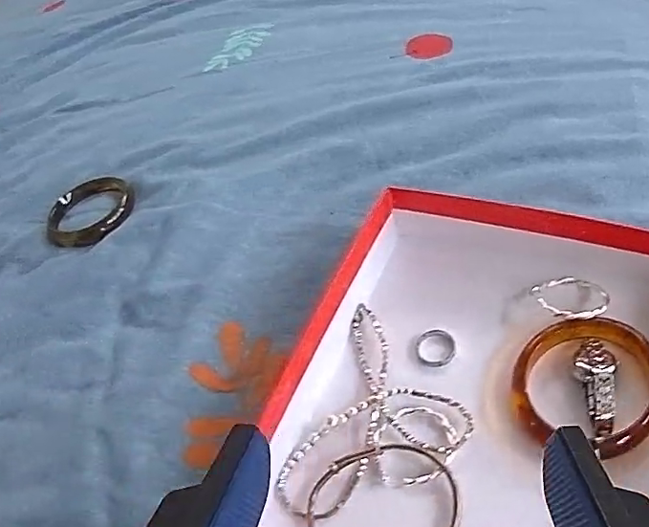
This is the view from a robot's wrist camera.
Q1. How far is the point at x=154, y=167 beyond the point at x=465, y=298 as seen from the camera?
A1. Roughly 14.5 cm

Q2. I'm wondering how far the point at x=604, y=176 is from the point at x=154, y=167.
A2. Roughly 33.6 cm

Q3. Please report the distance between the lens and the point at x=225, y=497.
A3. Roughly 8.9 cm

